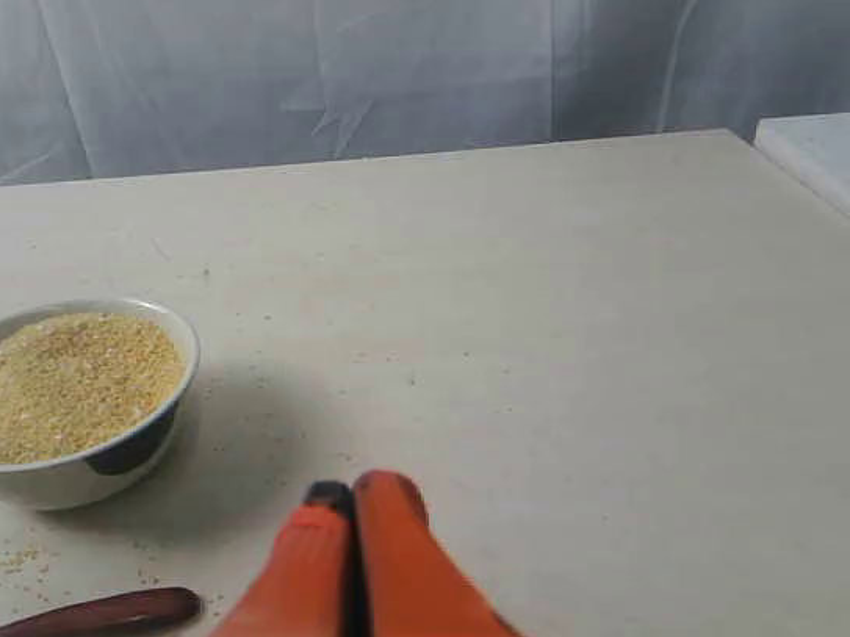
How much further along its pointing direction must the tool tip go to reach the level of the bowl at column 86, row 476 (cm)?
roughly 17.7 centimeters
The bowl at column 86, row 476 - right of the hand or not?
no
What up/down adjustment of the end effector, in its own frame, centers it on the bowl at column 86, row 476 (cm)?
down: 9.3 centimeters
